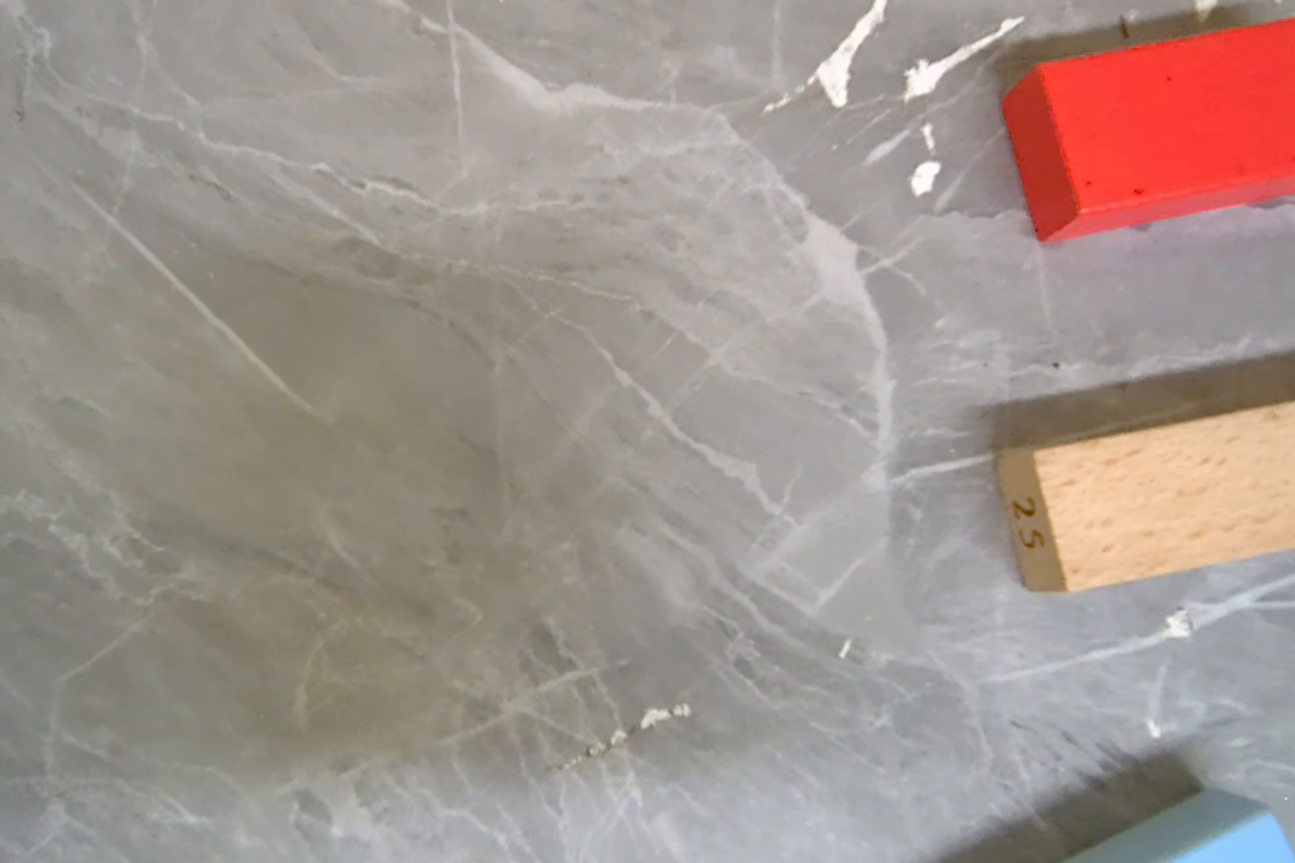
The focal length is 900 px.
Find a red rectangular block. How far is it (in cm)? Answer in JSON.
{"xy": [1201, 123], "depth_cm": 17.0}
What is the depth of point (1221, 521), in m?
0.159
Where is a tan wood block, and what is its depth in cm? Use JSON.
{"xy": [1175, 497], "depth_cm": 16.0}
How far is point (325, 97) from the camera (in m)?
0.181
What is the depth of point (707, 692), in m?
0.166
